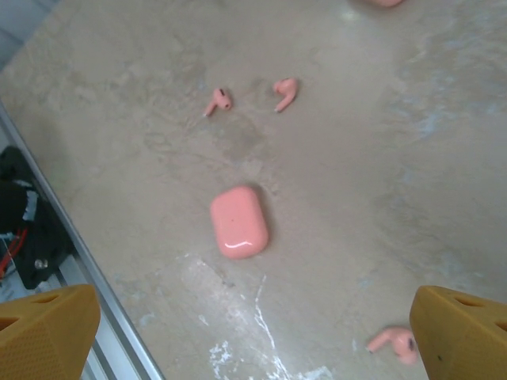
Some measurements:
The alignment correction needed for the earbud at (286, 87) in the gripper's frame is 2.8 centimeters to the right and 2.6 centimeters up.
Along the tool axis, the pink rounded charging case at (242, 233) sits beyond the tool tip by 14.2 centimeters.
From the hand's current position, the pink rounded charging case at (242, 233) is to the left.
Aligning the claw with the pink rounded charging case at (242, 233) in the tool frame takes 1.0 centimeters to the left and 7.5 centimeters down.
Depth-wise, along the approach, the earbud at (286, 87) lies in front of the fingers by 22.8 centimeters.
